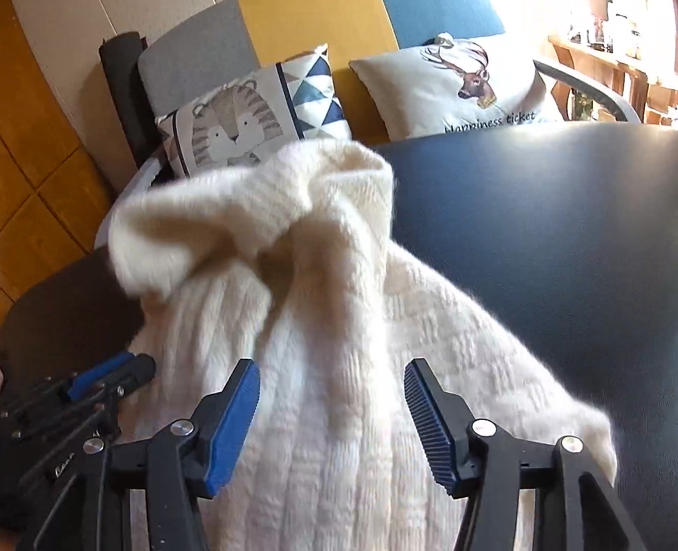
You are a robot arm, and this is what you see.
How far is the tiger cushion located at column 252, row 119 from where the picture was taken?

about 69.8 centimetres

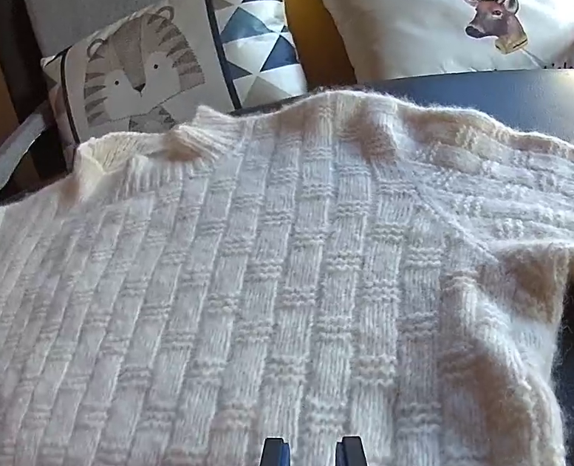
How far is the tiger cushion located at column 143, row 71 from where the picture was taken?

about 77.1 centimetres

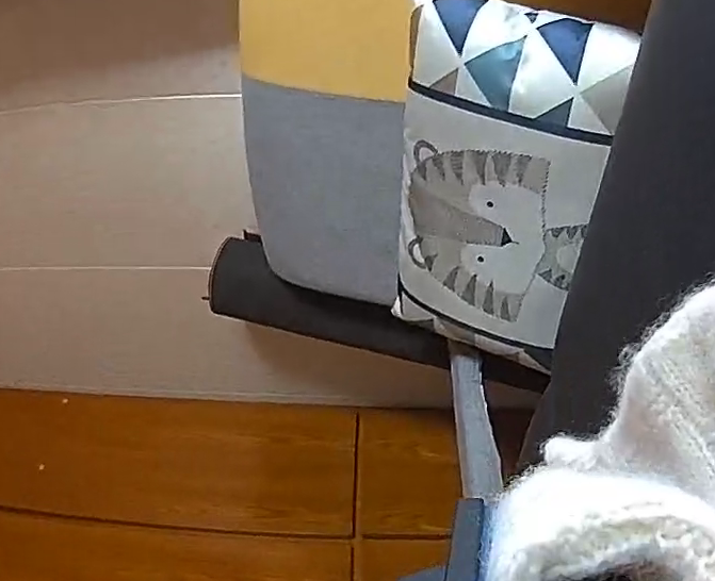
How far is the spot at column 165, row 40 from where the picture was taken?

about 111.0 centimetres

